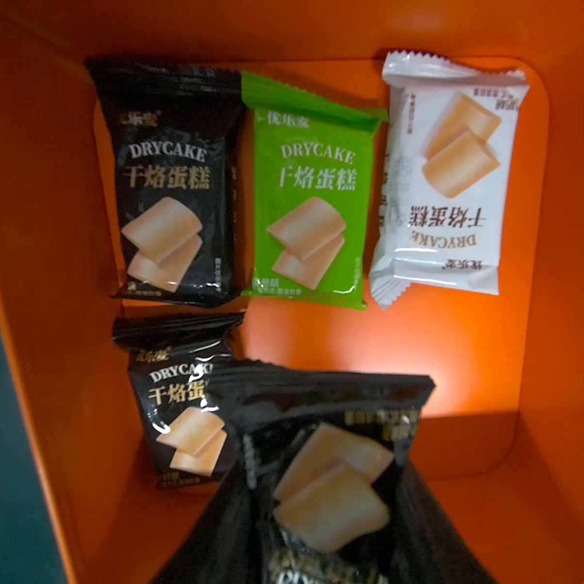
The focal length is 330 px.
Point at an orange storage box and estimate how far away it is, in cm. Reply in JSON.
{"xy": [536, 357], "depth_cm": 14.2}
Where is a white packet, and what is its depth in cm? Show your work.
Pixel: (454, 106)
Opposite edges: (385, 179), (506, 187)
Size in pixels = √((506 − 385)² + (187 − 179)²) = 121 px
Real size ≈ 4.5 cm
Distance = focal length × real size ÷ size in pixels = 330 × 4.5 ÷ 121 = 12.3 cm
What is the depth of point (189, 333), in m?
0.133
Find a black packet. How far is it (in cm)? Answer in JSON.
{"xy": [172, 110], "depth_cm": 11.5}
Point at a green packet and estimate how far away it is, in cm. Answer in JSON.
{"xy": [315, 149], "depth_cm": 11.9}
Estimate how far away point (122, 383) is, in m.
0.140
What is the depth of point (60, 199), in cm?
11.1
